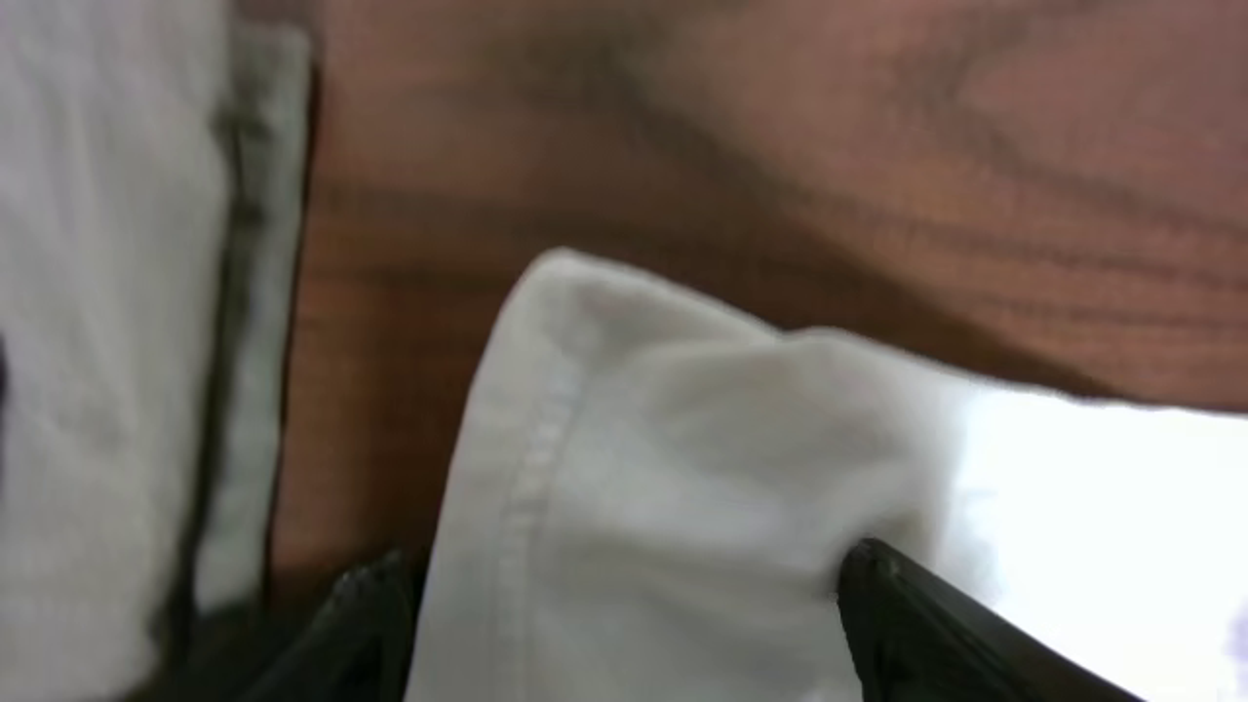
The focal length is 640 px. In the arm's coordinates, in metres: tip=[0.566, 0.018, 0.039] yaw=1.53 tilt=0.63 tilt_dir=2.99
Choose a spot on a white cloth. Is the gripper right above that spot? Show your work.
White cloth: at (695, 445)
Spot straight below the gripper: (612, 550)
Gap right in the picture: about 0.015 m
Gap up in the picture: about 0.020 m
Picture right, in the arm's axes = (cos(yaw), sin(yaw)) = (cos(1.53), sin(1.53)) = (0.041, 0.999)
Picture up, in the arm's axes = (-sin(yaw), cos(yaw)) = (-0.999, 0.041)
Move = gap right * picture right + gap up * picture up = 0.015 * (0.041, 0.999) + 0.020 * (-0.999, 0.041) = (-0.019, 0.016) m
Target = tip + move = (0.566, 0.018) + (-0.019, 0.016) = (0.547, 0.034) m
Length of the move = sqrt((-0.019)^2 + 0.016^2) = 0.025 m
Lined up (within 0.02 m)? 0.025 >= 0.02, so no
